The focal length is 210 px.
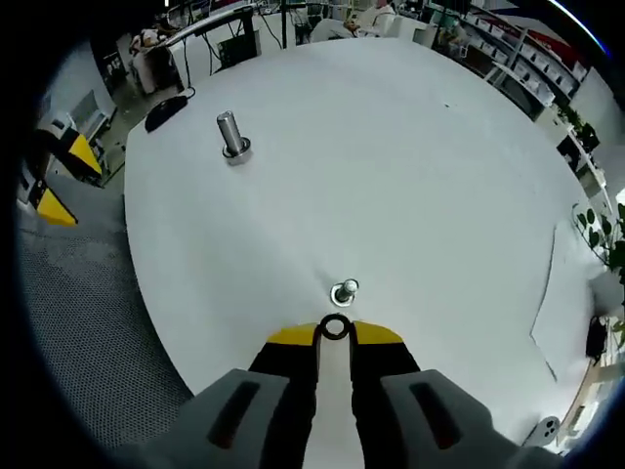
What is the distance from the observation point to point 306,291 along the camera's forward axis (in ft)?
0.567

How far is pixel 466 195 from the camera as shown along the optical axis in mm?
222

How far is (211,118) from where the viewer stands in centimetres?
27.3

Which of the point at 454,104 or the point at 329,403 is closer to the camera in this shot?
the point at 329,403

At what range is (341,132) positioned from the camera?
25.3 cm

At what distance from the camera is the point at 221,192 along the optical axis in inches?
8.30

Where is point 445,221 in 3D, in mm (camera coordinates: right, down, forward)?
(134, -13, 205)

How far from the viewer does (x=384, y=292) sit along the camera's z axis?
174 mm

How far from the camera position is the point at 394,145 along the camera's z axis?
0.814 ft

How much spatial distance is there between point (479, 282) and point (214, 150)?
370 mm

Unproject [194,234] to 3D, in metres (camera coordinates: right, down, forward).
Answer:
(-0.143, 0.001, 0.190)

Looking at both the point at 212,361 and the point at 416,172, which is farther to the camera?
the point at 416,172

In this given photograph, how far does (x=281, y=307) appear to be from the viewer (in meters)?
0.167

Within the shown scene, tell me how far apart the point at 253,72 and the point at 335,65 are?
0.626 ft

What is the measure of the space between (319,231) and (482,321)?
0.204m

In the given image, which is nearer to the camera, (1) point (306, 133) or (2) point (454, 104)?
(1) point (306, 133)

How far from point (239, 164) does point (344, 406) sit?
280 mm
